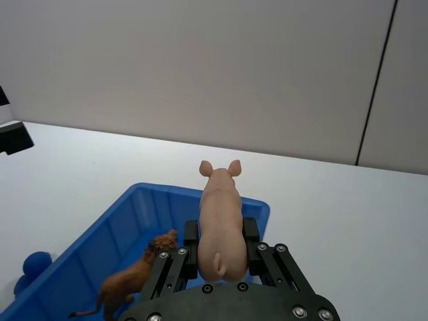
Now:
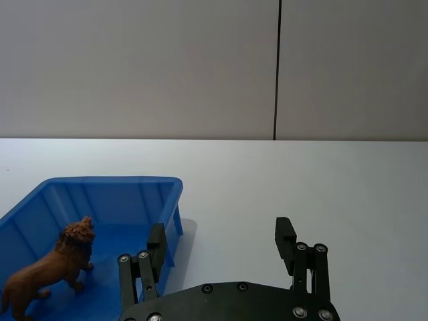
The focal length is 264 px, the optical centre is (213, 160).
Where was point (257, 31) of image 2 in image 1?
[358, 49]
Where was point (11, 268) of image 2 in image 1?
[102, 266]
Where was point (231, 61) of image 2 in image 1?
[322, 79]
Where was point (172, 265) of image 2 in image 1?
hidden
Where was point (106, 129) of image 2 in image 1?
[182, 134]
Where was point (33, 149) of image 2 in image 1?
[114, 146]
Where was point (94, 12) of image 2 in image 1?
[188, 22]
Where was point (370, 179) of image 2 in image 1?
out of view
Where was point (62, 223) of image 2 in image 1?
[143, 227]
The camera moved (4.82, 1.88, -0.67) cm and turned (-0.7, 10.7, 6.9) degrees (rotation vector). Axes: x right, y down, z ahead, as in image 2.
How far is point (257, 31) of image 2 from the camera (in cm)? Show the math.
Same point in image 1: (358, 49)
Lens distortion: small
With the camera's turn undone = (358, 49) rotated by (0.7, -10.7, -6.9) degrees = (287, 41)
Parallax in x = 287 - 257 = 30 px
Pixels from centre = 287 - 213 = 74 px
Depth = (focal length * move right - pixels from centre * move ahead) / parallax = (264 * 4.82 - 74 * (-0.67)) / 30 = (1272.48 - (-49.58)) / 30 = 1322.06 / 30 = 44.1 cm
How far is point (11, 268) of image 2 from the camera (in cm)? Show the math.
Same point in image 1: (102, 266)
Lens distortion: small
With the camera's turn undone = (102, 266) rotated by (0.7, -10.7, -6.9) degrees = (55, 289)
Parallax in x = 55 - 11 = 44 px
Pixels from centre = 55 - 213 = -158 px
Depth = (focal length * move right - pixels from centre * move ahead) / parallax = (264 * 4.82 - (-158) * (-0.67)) / 44 = (1272.48 - 105.86) / 44 = 1166.62 / 44 = 26.5 cm
